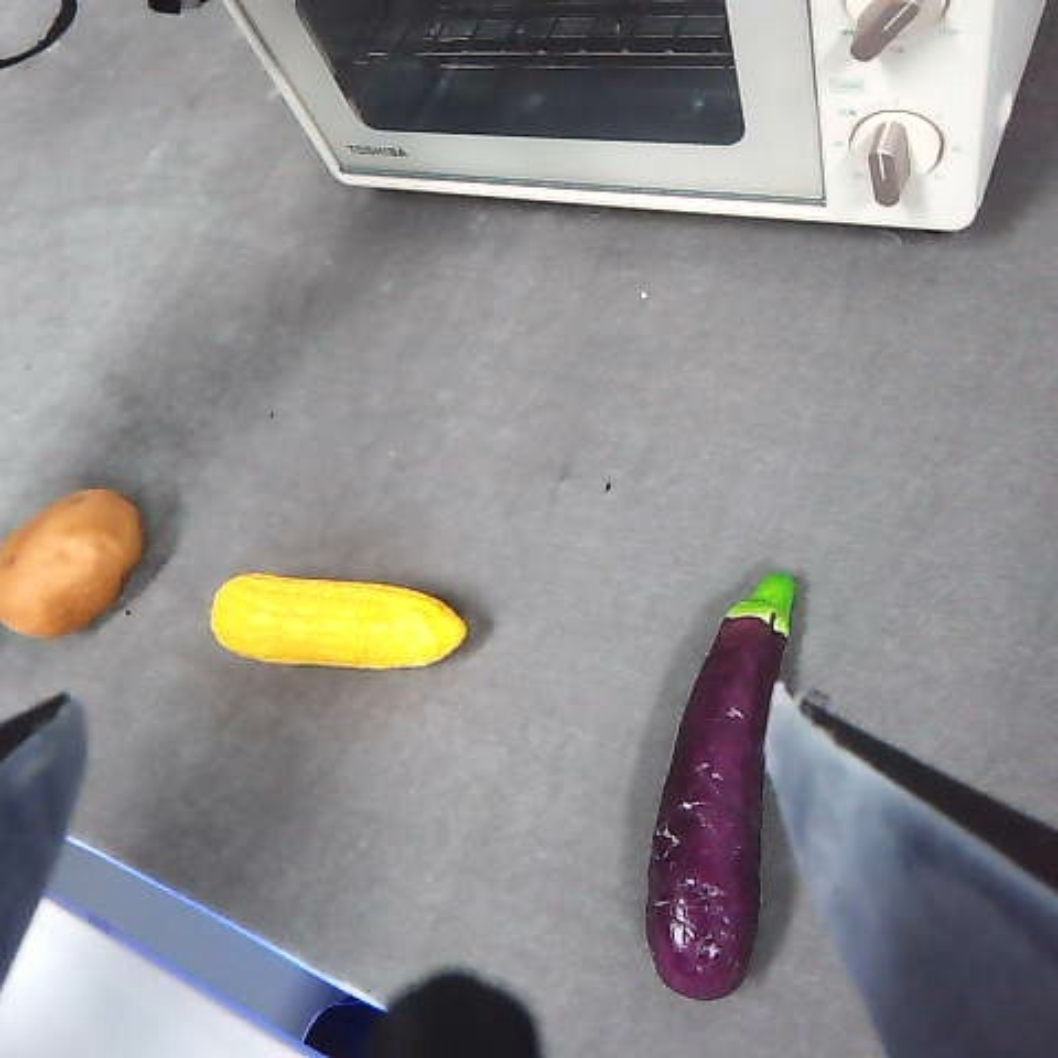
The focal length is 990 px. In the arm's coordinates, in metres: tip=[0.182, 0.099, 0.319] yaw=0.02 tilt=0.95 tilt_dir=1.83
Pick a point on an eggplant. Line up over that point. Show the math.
Eggplant: at (704, 865)
Going straight down, the gripper lands at: (699, 1011)
Gap right in the picture ≈ 0.012 m
Gap up in the picture ≈ 0.044 m
Picture right, in the arm's axes = (cos(yaw), sin(yaw)) = (cos(0.02), sin(0.02)) = (1.000, 0.020)
Picture up, in the arm's axes = (-sin(yaw), cos(yaw)) = (-0.020, 1.000)
Move = gap right · picture right + gap up · picture up = 0.012 · (1.000, 0.020) + 0.044 · (-0.020, 1.000) = (0.011, 0.044) m
New position = tip + move = (0.182, 0.099) + (0.011, 0.044) = (0.193, 0.143) m
Length of the move = √(0.011² + 0.044²) = 0.045 m
Lined up already (within 0.02 m)? 0.045 ≥ 0.02, so no
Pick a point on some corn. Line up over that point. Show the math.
Corn: at (274, 618)
Going straight down, the gripper lands at: (699, 1011)
Gap right in the picture ≈ -0.173 m
Gap up in the picture ≈ 0.168 m
Picture right, in the arm's axes = (cos(yaw), sin(yaw)) = (cos(0.02), sin(0.02)) = (1.000, 0.020)
Picture up, in the arm's axes = (-sin(yaw), cos(yaw)) = (-0.020, 1.000)
Move = gap right · picture right + gap up · picture up = -0.173 · (1.000, 0.020) + 0.168 · (-0.020, 1.000) = (-0.176, 0.165) m
New position = tip + move = (0.182, 0.099) + (-0.176, 0.165) = (0.006, 0.264) m
Length of the move = √((-0.176)² + 0.165²) = 0.241 m
Lined up already (within 0.02 m)? 0.241 ≥ 0.02, so no
